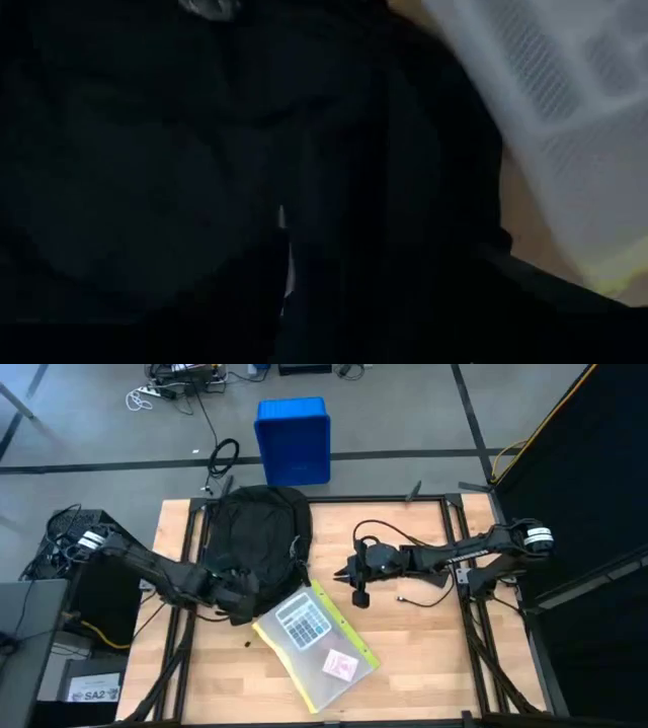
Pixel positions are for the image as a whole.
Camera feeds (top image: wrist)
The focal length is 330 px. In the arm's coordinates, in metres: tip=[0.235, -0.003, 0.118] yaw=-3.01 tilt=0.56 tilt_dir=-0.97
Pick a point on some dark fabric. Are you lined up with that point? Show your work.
Dark fabric: pixel (153, 152)
Spot straight below the gripper: (385, 238)
Offset right in the image ≈ -0.169 m
Offset up in the image ≈ 0.064 m
Image right, in the arm's axes = (cos(yaw), sin(yaw)) = (cos(-3.01), sin(-3.01)) = (-0.991, -0.131)
Image up, in the arm's axes = (-sin(yaw), cos(yaw)) = (0.131, -0.991)
Move = offset right * image right + offset up * image up = -0.169 * (-0.991, -0.131) + 0.064 * (0.131, -0.991) = (0.176, -0.041) m
Goal = tip + move = (0.235, -0.003) + (0.176, -0.041) = (0.411, -0.044) m
Distance to move = sqrt(0.176^2 + (-0.041)^2) = 0.181 m
Lined up (within 0.02 m)? 0.181 >= 0.02, so no
